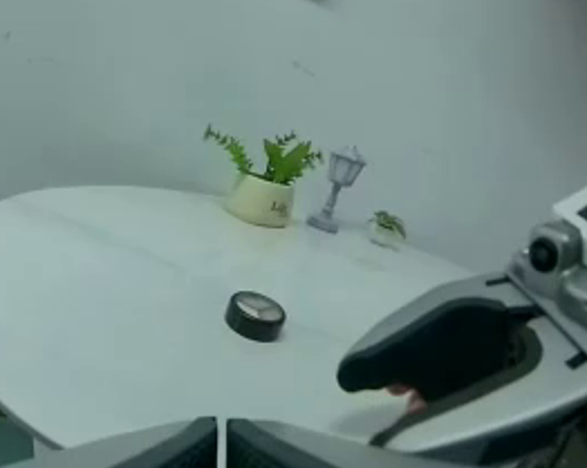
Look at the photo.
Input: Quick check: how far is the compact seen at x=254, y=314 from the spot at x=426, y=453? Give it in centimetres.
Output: About 17.0 cm.
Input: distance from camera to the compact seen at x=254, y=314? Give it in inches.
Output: 10.2 in, roughly.
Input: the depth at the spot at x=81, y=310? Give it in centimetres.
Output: It's roughly 20.5 cm from the lens.
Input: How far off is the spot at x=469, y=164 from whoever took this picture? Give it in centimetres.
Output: The depth is 103.7 cm.
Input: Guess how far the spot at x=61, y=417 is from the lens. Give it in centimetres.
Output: 12.4 cm, roughly.
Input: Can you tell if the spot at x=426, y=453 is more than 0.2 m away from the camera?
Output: No
